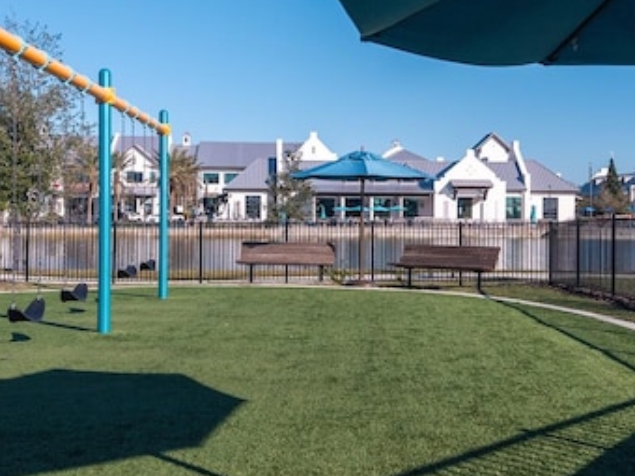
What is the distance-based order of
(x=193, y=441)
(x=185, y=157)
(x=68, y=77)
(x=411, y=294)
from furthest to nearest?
(x=185, y=157), (x=411, y=294), (x=68, y=77), (x=193, y=441)

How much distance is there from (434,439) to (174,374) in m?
3.20

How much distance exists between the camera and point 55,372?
7.94m

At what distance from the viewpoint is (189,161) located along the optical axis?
60545 mm

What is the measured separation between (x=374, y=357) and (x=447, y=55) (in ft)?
17.1

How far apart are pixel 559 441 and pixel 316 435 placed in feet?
5.88

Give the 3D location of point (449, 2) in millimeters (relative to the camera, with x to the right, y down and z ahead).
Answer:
(663, -1187, 3759)

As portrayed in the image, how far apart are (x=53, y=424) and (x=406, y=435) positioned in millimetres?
2784

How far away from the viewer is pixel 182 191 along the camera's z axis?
2390 inches

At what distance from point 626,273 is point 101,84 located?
37.6 feet

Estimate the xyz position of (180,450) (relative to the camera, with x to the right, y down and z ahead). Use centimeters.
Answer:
(-97, 150, 534)

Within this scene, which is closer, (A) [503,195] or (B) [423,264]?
(B) [423,264]

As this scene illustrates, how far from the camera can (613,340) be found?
9938 millimetres

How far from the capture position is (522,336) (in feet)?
33.0

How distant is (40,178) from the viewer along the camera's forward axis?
17.7 metres

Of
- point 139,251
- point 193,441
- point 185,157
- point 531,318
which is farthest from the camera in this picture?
point 185,157

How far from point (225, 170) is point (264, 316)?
60.2 meters

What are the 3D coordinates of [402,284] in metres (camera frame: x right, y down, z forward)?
(1.96, 1.07, 17.51)

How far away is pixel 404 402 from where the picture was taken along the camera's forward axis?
676cm

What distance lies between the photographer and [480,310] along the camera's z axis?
12.6 metres

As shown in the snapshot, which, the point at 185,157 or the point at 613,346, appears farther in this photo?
the point at 185,157

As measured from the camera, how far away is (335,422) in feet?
20.0

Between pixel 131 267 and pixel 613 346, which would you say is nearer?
pixel 613 346
